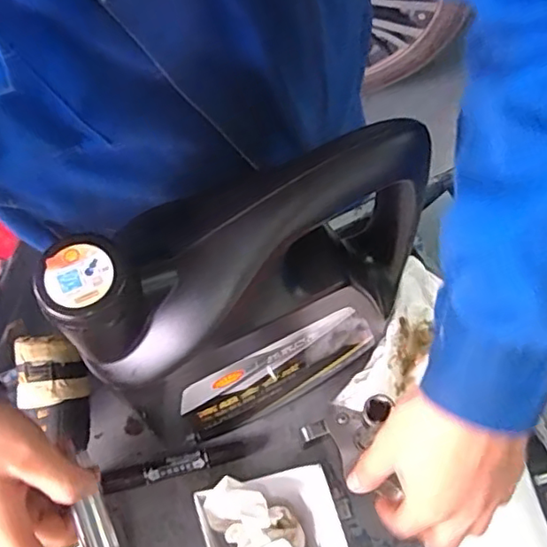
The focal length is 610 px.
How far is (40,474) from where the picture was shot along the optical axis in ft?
1.10

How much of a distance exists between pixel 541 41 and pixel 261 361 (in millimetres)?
227

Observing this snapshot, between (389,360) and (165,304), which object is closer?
(165,304)

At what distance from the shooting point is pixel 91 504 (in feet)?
1.23

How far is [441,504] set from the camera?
0.34m

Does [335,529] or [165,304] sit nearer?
[165,304]

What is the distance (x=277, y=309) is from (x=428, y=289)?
0.25 meters

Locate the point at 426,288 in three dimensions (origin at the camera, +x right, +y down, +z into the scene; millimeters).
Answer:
(135, 13, 535)

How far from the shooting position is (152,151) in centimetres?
38.6

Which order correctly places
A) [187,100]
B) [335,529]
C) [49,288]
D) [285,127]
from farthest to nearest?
[285,127] > [335,529] > [187,100] > [49,288]

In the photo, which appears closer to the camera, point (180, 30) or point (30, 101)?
point (30, 101)

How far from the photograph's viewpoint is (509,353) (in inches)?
11.99

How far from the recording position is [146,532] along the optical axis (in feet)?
1.64

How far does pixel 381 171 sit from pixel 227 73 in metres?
0.13

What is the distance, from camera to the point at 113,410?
540 mm

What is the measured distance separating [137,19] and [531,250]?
0.22 m

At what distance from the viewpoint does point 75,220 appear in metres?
0.43

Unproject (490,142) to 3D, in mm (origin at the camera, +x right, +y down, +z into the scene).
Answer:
(109, -66, 306)

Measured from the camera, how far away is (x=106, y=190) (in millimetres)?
403

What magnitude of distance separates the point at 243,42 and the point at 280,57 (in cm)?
4.6

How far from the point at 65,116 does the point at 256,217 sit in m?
0.11

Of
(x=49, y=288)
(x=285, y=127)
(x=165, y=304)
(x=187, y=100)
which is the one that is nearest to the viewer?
(x=49, y=288)

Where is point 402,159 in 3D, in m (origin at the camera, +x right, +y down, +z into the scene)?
(0.069, -0.061, 0.327)
